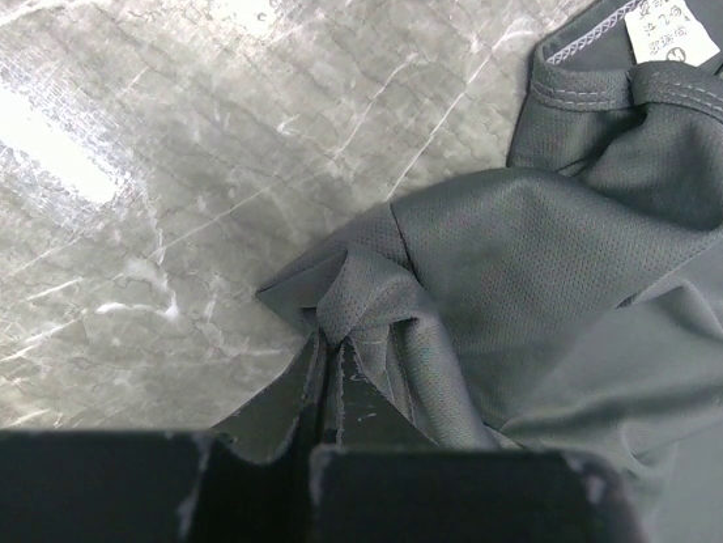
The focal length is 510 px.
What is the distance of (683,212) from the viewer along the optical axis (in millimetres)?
160

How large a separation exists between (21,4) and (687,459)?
0.329 metres

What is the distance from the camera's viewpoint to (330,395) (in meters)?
0.097

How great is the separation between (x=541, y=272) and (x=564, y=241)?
0.49 inches

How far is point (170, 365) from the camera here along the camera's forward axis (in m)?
0.172

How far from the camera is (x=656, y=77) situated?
16.1 centimetres

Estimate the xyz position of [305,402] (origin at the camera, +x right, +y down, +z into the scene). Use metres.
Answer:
(-0.010, 0.024, 0.092)

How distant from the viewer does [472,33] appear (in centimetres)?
16.4

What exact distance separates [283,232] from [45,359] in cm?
8.5

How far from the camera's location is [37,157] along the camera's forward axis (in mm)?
140

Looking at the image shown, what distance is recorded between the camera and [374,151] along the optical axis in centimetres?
16.8

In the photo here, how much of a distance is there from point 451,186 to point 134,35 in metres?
0.104

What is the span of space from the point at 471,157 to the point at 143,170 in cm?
10.7

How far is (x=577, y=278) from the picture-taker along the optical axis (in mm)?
166

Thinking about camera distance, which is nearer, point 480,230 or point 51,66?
point 51,66

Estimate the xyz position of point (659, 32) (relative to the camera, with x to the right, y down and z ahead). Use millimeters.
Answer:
(104, -83, 180)

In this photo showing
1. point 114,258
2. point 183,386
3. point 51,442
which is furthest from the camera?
point 183,386

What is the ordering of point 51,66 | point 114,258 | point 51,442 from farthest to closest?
1. point 114,258
2. point 51,66
3. point 51,442

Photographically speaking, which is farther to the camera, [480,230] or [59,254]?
[480,230]

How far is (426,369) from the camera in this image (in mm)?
167

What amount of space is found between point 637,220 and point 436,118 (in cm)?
7.1

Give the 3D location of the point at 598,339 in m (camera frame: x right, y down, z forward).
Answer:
(0.100, 0.029, 0.216)

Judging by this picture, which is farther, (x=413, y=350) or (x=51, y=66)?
(x=413, y=350)
